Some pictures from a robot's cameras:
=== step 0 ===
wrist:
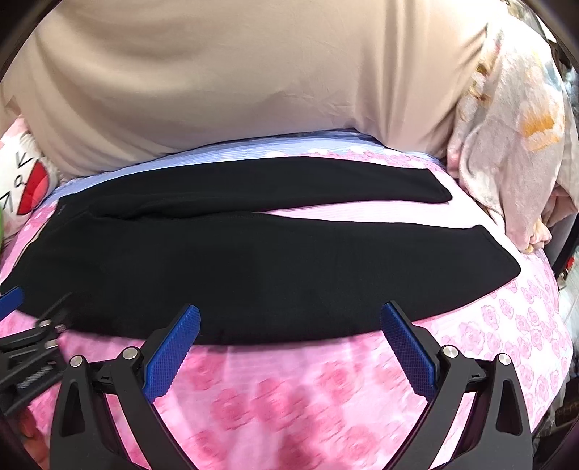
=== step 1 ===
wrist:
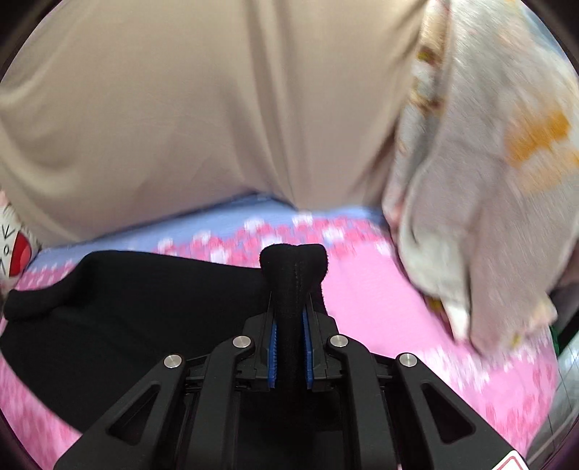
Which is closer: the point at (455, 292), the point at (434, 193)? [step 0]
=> The point at (455, 292)
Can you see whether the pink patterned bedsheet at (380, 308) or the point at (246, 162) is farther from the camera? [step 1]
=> The point at (246, 162)
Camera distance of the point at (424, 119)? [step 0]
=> ~43.7 centimetres
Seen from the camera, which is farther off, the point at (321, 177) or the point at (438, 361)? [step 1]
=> The point at (321, 177)
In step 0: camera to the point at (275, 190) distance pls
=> ~33.2 centimetres
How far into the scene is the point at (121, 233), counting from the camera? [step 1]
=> ~47.5 centimetres
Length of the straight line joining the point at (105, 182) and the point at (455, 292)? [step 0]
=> ~70.7 centimetres
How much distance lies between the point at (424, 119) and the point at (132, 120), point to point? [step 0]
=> ~71.3 centimetres
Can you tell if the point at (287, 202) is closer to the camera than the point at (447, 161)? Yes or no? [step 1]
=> No
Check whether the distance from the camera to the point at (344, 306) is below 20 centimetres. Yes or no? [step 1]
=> No
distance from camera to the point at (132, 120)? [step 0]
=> ~36.3 centimetres
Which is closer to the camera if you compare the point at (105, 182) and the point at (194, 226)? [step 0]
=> The point at (194, 226)
